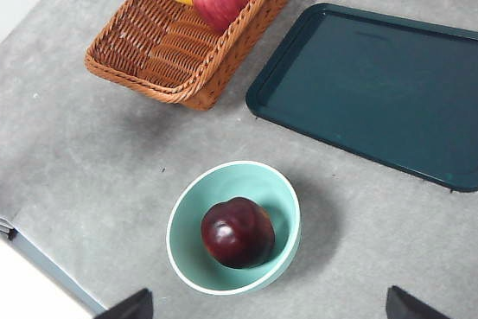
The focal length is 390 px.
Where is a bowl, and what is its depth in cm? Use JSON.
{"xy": [254, 181], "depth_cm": 36.5}
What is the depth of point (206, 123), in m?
0.46
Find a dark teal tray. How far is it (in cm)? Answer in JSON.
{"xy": [430, 101], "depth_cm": 36.9}
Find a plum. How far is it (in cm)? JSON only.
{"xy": [237, 226], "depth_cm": 31.1}
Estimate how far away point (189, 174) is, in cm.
43.2
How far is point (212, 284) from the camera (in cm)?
33.5
